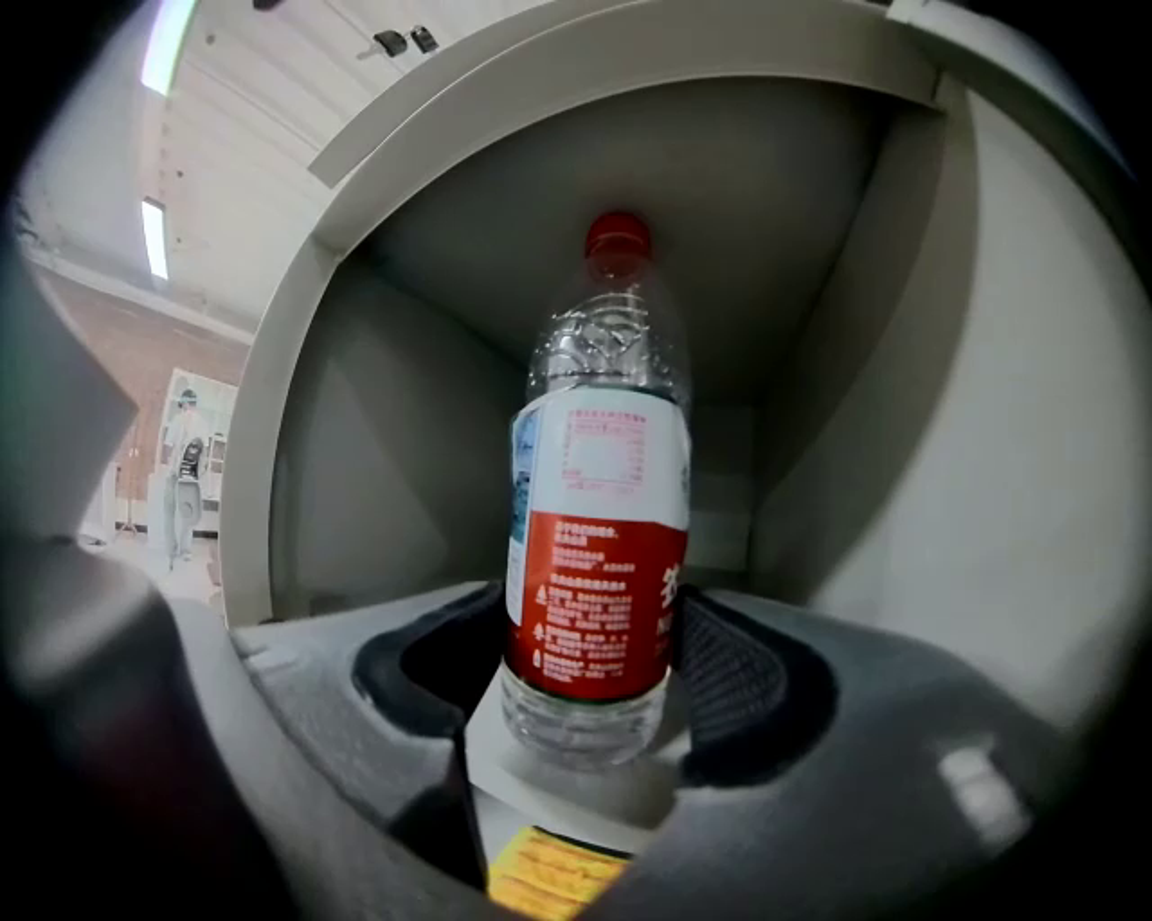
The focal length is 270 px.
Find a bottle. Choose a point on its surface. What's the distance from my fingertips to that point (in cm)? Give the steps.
Where the fingertips would meet: pixel (563, 580), depth ≈ 10.7 cm
Bottle: pixel (602, 447), depth ≈ 7.4 cm
Forward = object depth − fingertip depth = 7.4 − 10.7 = -3.3 cm
Right of the fingertips ≈ 1.3 cm
Down from the fingertips ≈ -5.5 cm
Total distance = √(forward² + right² + down²) = √((-3.3)² + 1.3² + (-5.5)²) = 6.5 cm
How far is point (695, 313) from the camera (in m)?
0.184
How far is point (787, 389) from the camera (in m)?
0.221
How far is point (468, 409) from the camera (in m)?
0.243
